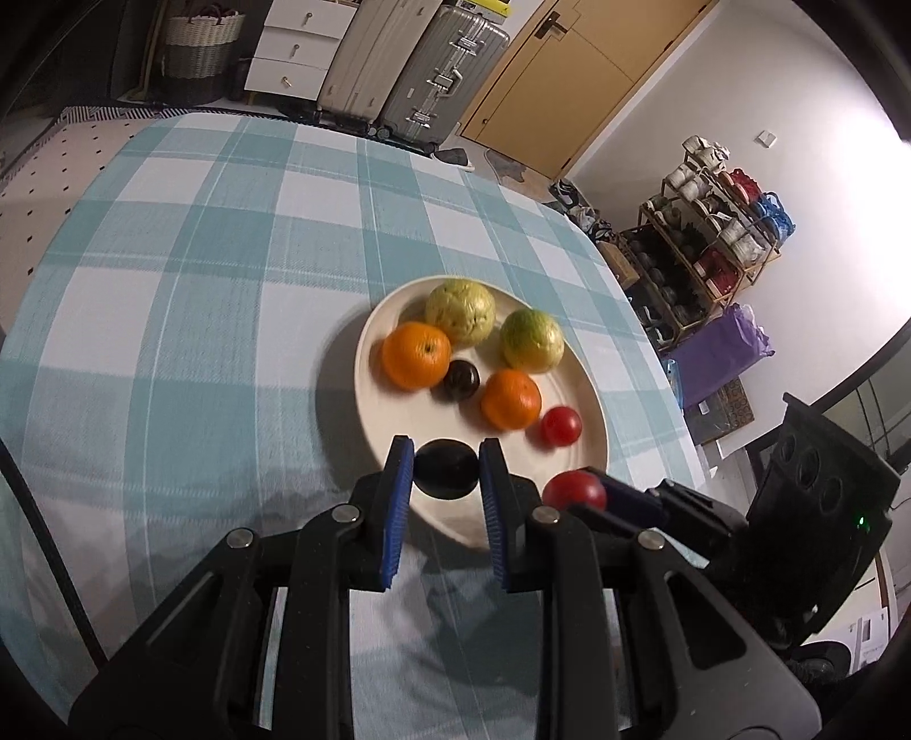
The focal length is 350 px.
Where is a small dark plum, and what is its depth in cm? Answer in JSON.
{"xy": [446, 472], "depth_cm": 12.4}
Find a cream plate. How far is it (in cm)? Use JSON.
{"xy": [393, 421], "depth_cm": 21.9}
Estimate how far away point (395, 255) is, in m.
0.313
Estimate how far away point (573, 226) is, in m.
0.621
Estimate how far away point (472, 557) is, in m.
0.196
